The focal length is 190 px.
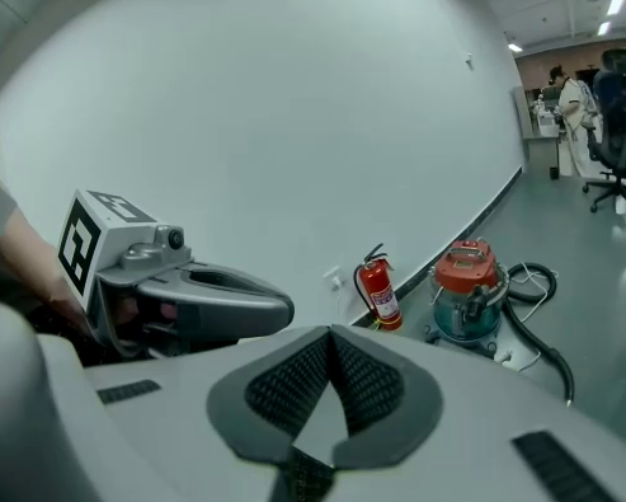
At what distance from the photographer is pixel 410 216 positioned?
0.970 m

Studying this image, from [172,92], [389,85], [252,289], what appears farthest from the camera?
[389,85]

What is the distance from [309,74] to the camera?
0.614 meters

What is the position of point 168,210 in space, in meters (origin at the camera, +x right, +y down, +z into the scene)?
(-0.551, -0.142, 0.626)

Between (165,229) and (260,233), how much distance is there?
0.622m

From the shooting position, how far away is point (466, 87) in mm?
866

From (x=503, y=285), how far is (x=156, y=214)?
1302mm

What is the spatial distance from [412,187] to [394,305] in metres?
0.641

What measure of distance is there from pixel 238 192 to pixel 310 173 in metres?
0.299

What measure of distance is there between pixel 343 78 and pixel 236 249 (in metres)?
0.891

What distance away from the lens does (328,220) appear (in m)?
0.826

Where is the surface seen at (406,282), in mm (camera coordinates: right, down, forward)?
(569, 203, 1082)

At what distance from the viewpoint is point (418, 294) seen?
1.068 metres

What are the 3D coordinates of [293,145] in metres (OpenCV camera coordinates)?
(-0.082, -0.420, 0.696)

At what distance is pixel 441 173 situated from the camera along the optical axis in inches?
38.22

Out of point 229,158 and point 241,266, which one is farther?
point 241,266

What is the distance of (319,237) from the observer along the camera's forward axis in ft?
2.736

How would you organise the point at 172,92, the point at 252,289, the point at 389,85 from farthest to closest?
the point at 389,85, the point at 172,92, the point at 252,289

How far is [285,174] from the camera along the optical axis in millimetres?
720

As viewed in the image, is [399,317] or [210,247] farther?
[399,317]

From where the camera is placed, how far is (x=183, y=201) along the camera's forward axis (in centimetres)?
63.6

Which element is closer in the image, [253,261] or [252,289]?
[252,289]

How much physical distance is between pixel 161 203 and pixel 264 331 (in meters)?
0.765
